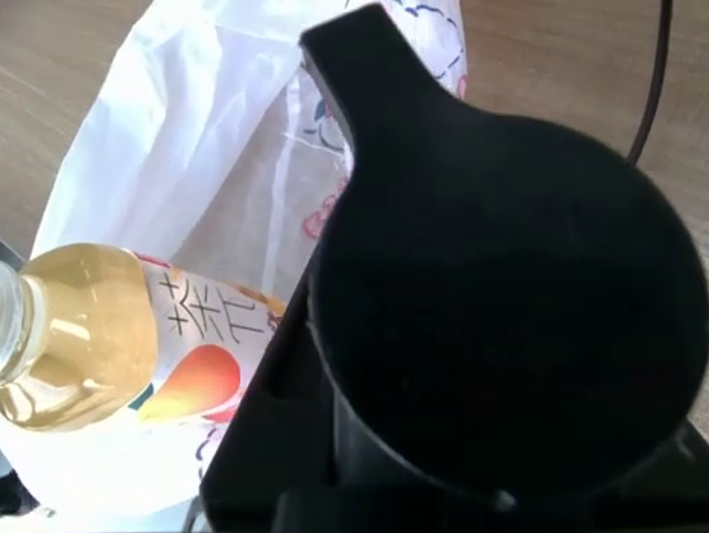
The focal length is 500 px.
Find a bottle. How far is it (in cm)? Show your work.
Location: (98, 335)
Edge pixels: (92, 244), (92, 424)
Span in the image = 424 - 244 = 180 px
Real span ≈ 6.5 cm
Depth = focal length * real span / span in the image = 500 * 6.5 / 180 = 18.1 cm
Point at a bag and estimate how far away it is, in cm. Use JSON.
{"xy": [201, 180], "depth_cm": 33.7}
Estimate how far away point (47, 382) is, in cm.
16.7
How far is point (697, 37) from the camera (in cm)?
25.6
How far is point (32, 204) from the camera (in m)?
0.426
